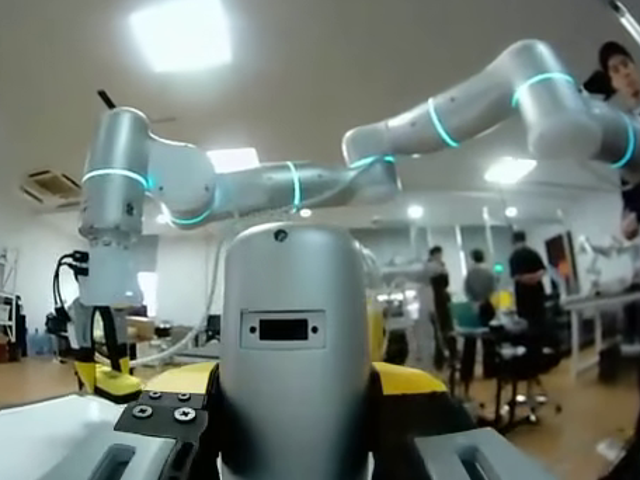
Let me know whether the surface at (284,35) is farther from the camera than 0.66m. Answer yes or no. yes
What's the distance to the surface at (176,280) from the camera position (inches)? ~177.0in
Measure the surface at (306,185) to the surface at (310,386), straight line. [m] ~0.476m
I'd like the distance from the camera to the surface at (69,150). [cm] ~232.4cm
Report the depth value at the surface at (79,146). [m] ~2.321m
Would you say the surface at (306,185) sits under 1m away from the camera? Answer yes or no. yes
